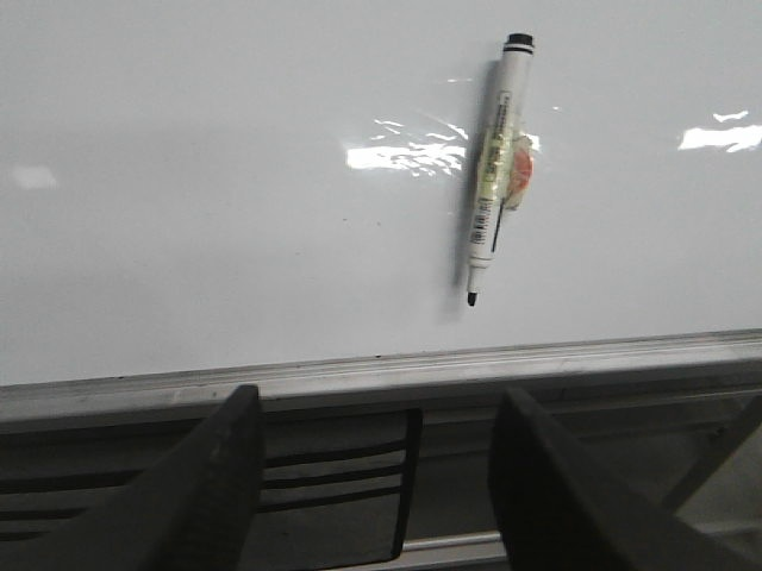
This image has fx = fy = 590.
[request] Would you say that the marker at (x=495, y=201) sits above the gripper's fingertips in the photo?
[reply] Yes.
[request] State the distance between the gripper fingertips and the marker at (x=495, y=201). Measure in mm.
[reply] Around 195 millimeters.
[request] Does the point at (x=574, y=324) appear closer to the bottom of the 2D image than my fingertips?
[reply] No.
